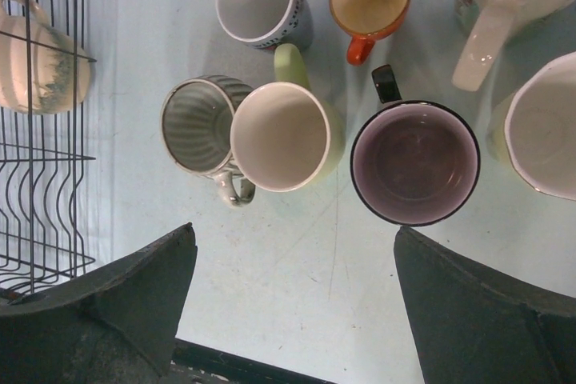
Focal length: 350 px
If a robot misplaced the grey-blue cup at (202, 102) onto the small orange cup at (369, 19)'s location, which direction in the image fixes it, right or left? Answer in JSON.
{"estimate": "left"}
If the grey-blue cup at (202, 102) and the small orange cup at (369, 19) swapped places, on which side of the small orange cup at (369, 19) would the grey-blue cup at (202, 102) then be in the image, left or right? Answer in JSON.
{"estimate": "right"}
